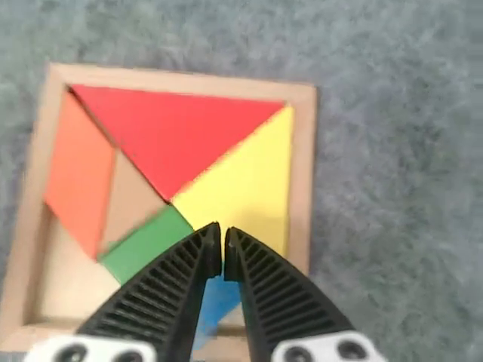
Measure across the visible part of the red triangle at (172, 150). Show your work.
Real span ≈ 4.8 cm
Edges: (169, 199), (177, 94)
Span in the image = √((177 − 169)² + (199 − 94)²) = 105 px
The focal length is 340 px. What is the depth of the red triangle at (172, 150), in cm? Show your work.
Depth = focal length × real span / span in the image = 340 × 4.8 / 105 = 15.5 cm
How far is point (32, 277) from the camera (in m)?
0.148
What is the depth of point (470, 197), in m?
0.162
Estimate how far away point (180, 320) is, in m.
0.087
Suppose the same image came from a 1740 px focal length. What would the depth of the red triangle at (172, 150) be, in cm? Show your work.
Depth = focal length × real span / span in the image = 1740 × 4.8 / 105 = 79.5 cm
